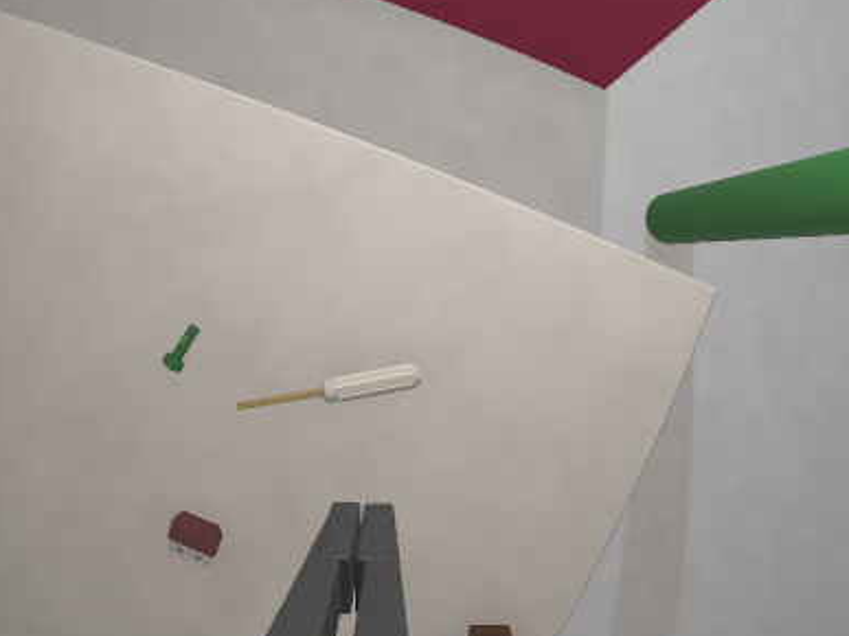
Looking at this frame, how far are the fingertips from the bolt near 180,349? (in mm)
~286 millimeters
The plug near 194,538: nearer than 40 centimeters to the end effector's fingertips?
yes
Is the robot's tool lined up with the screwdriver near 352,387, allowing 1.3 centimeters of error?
no
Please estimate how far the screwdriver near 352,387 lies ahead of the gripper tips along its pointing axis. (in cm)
~24.8 centimeters
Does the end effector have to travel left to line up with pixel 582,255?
no
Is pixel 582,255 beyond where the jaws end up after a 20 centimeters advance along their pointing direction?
yes
